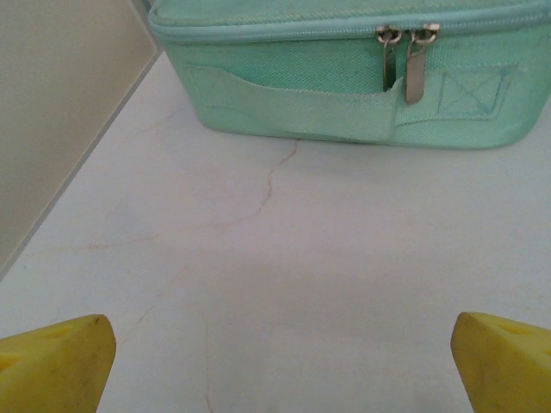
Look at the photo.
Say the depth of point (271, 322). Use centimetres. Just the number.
17.6
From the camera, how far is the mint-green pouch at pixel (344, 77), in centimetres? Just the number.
18.1
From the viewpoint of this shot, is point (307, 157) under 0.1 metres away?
no
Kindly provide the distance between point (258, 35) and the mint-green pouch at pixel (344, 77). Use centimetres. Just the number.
5.2
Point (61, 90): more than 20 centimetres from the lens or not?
yes
